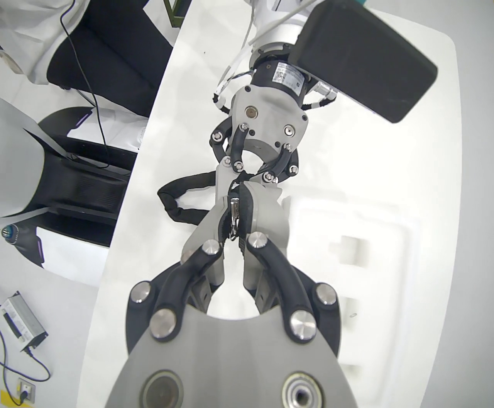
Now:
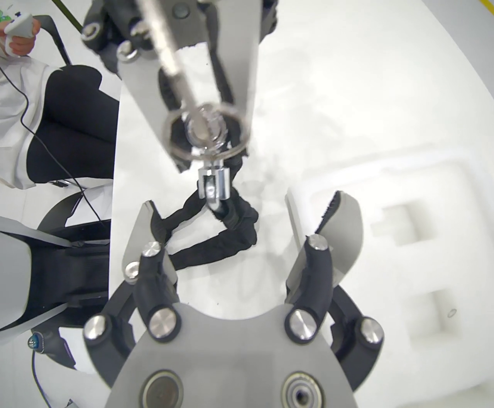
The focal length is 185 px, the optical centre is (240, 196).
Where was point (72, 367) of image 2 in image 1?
[39, 264]
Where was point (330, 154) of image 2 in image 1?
[327, 182]
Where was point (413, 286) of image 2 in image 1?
[337, 289]
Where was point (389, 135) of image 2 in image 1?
[373, 187]
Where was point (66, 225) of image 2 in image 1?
[68, 135]
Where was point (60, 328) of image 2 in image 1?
[38, 228]
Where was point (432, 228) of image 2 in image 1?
[366, 260]
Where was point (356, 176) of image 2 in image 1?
[336, 208]
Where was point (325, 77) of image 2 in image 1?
[352, 118]
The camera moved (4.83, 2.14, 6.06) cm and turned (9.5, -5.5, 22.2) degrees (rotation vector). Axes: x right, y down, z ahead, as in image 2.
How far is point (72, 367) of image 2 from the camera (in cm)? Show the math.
Same point in image 1: (39, 264)
Lens distortion: too large to triangulate
Depth ≈ 47.9 cm
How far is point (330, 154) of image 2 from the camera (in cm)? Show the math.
Same point in image 1: (327, 182)
Lens distortion: small
With the camera's turn undone = (327, 182) rotated by (-9.5, 5.5, -22.2) degrees = (341, 176)
Disparity in y = 176 - 154 = 22 px
Pixels from centre = 176 - 196 = -20 px
Depth = (focal length × move down - pixels from centre × move ahead) / disparity = (185 × 2.14 - (-20) × 6.06) / 22 = (395.9 - (-121.2)) / 22 = 517.1 / 22 = 23.5 cm
